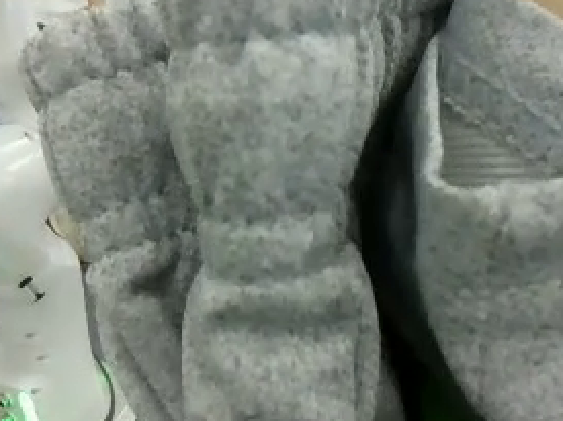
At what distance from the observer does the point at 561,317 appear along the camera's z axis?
10.4cm

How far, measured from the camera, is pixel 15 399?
2.677ft

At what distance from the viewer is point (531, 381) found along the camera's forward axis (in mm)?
106

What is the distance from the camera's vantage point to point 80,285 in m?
0.819

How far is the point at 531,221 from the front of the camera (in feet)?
0.329

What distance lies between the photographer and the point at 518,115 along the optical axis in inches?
4.30

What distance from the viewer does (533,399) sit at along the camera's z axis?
0.105m

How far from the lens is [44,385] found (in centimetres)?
81.7
